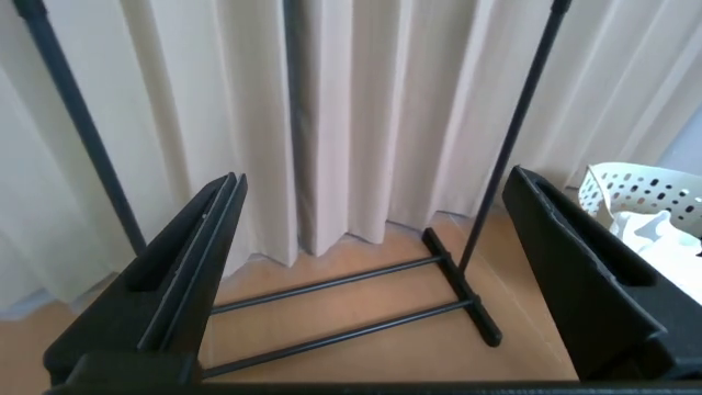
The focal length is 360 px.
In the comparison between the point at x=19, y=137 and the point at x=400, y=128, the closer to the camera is the point at x=19, y=137.
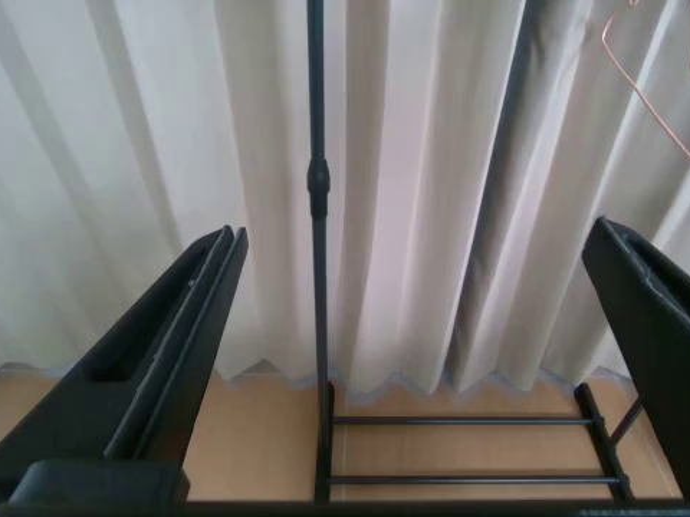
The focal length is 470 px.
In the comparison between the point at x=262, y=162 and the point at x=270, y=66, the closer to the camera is the point at x=270, y=66.
